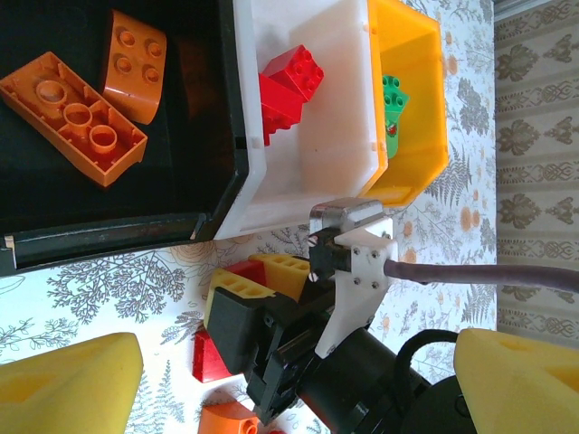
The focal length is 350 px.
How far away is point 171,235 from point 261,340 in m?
0.08

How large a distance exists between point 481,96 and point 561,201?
9.24 inches

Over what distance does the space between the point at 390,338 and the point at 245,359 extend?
10.42 inches

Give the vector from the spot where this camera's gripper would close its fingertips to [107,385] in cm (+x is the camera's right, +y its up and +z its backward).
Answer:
(-4.3, -0.3, 1.5)

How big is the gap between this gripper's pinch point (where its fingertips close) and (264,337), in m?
0.11

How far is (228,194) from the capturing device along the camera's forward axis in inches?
7.88

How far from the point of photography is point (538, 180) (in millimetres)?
644

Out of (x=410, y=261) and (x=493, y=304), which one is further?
(x=493, y=304)

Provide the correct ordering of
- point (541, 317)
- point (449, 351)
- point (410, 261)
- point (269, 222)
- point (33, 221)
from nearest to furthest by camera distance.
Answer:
1. point (33, 221)
2. point (269, 222)
3. point (410, 261)
4. point (449, 351)
5. point (541, 317)

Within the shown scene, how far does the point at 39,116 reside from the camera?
0.18 metres

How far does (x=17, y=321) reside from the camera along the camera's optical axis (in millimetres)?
189

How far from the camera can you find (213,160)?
0.20 metres

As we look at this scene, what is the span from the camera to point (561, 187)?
61.8 centimetres

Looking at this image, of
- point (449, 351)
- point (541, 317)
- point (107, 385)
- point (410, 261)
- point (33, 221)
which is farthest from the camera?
point (541, 317)

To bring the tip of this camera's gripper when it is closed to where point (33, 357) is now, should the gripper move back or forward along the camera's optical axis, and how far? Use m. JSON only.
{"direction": "back", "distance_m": 0.017}

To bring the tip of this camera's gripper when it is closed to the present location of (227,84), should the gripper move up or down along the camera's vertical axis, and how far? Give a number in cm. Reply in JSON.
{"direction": "up", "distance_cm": 10.5}

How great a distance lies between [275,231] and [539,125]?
604 mm

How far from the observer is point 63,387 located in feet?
0.21

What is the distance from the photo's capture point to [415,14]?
31.2 cm

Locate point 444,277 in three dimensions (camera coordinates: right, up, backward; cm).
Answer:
(6.3, -2.5, -14.5)

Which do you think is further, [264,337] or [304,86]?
[304,86]

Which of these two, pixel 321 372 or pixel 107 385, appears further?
pixel 321 372

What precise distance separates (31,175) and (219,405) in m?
0.20

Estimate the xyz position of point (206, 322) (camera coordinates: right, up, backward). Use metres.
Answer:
(-0.055, -0.067, -0.226)

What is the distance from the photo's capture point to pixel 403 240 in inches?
17.34

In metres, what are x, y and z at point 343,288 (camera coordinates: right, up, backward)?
(0.025, -0.036, -0.176)

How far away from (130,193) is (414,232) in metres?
0.35
